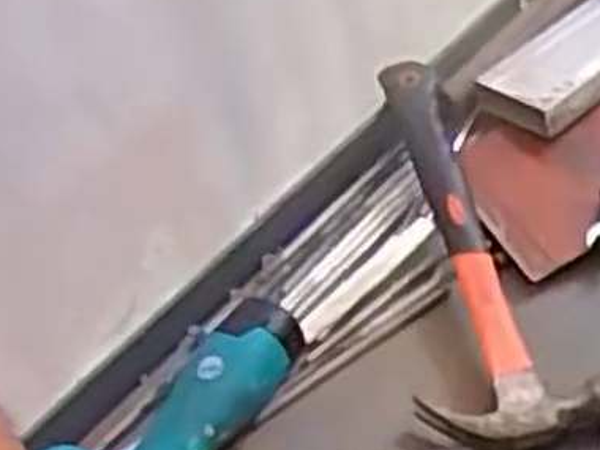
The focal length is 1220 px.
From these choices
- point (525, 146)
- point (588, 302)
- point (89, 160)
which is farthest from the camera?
point (89, 160)

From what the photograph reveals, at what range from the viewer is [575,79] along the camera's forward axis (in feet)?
2.930

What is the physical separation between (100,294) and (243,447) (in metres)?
0.622

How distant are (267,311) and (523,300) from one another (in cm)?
17.5

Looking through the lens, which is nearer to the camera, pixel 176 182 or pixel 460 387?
pixel 460 387

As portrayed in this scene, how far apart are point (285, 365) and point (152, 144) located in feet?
2.116

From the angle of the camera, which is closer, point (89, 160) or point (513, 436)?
point (513, 436)

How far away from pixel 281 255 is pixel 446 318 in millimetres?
129

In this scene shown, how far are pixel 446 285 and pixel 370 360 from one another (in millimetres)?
84

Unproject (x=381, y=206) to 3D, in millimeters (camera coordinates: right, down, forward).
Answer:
(59, -14, 894)

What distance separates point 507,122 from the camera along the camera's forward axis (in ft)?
3.036

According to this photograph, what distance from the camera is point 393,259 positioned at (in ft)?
2.849

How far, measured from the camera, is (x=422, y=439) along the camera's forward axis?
77.5 centimetres

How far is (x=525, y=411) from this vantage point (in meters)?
0.743

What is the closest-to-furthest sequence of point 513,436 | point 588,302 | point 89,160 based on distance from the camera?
1. point 513,436
2. point 588,302
3. point 89,160

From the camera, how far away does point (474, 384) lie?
0.811 metres

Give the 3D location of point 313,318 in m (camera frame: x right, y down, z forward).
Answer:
(0.009, 0.065, 0.860)

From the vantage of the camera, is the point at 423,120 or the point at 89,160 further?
the point at 89,160

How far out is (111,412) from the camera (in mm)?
833

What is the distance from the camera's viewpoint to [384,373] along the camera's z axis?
0.814 m

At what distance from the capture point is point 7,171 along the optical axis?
4.394 feet

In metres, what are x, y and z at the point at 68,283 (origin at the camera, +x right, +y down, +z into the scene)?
(-0.246, 0.064, 1.368)

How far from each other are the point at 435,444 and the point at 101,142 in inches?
27.92
